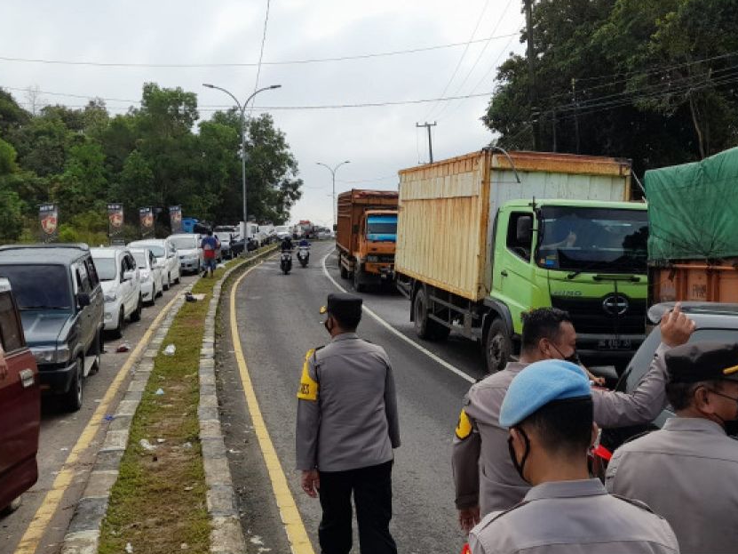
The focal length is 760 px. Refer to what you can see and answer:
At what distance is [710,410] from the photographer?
2322 mm

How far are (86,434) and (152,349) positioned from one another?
16.6 feet

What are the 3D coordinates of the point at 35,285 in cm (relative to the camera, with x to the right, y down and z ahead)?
(-441, 11, 1050)

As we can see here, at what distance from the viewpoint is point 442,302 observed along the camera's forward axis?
1368 cm

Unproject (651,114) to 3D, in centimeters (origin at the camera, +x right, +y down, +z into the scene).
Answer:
(1264, -727, 3311)

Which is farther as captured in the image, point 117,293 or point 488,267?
point 117,293

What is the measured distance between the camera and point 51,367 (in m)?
9.00

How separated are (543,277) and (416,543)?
5.06 m

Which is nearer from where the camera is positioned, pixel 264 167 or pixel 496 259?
pixel 496 259

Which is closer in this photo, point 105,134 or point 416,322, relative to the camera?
point 416,322

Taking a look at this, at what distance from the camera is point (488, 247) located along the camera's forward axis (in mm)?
11387

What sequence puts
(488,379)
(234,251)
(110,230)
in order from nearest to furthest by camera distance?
(488,379), (110,230), (234,251)

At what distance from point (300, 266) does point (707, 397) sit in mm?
34550

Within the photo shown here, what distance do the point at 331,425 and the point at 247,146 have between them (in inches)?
2771

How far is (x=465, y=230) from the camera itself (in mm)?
12218

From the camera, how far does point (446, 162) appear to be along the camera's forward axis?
13.6m

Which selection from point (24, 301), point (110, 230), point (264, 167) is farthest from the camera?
point (264, 167)

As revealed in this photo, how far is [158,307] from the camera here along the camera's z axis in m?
20.7

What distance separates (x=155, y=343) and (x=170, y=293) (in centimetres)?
1034

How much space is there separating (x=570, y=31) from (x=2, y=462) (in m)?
32.9

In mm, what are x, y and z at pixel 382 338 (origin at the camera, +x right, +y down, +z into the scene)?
(277, 1216, 15289)

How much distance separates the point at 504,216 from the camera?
35.4 feet

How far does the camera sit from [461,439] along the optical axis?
11.1 feet
